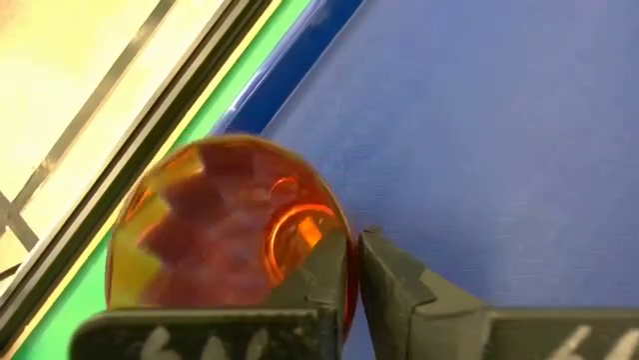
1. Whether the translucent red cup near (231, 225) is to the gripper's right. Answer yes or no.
No.
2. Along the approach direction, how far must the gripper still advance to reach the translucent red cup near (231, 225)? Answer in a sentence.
Measured along the approach axis, the fingertips are short of the translucent red cup near (231, 225) by 1.3 cm.
